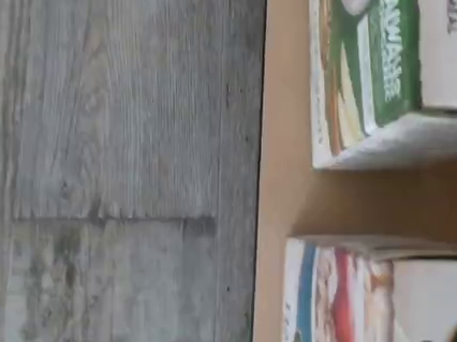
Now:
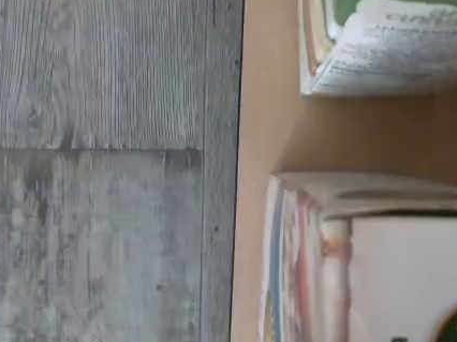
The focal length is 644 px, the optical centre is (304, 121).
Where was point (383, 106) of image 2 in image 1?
[381, 178]
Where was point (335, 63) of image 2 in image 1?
[360, 148]
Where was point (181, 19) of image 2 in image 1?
[199, 102]
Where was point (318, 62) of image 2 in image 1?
[344, 147]
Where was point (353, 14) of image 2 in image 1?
[394, 121]
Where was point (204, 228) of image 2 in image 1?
[217, 289]
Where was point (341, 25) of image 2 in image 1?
[380, 126]
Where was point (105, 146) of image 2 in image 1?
[129, 215]
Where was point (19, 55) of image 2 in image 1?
[54, 133]
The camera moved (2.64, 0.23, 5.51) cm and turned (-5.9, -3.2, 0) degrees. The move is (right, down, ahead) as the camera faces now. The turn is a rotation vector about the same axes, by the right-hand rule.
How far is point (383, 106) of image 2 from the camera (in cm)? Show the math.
In image 1: (381, 178)
Lens distortion: small
Corrected for the turn = (381, 178) rotated by (5.9, 3.2, 0) degrees = (417, 112)
Parallax in x = 417 - 383 = 34 px
Pixels from centre = 417 - 304 = 113 px
Depth = (focal length · move right - pixels from centre · move ahead) / parallax = (644 · 2.64 - 113 · 5.51) / 34 = (1700.16 - 622.63) / 34 = 1077.53 / 34 = 31.7 cm
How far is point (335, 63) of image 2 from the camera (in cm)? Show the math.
In image 1: (360, 148)
Lens distortion: small
Corrected for the turn = (360, 148) rotated by (5.9, 3.2, 0) degrees = (397, 82)
Parallax in x = 397 - 335 = 62 px
Pixels from centre = 397 - 304 = 93 px
Depth = (focal length · move right - pixels from centre · move ahead) / parallax = (644 · 2.64 - 93 · 5.51) / 62 = (1700.16 - 512.43) / 62 = 1187.73 / 62 = 19.2 cm
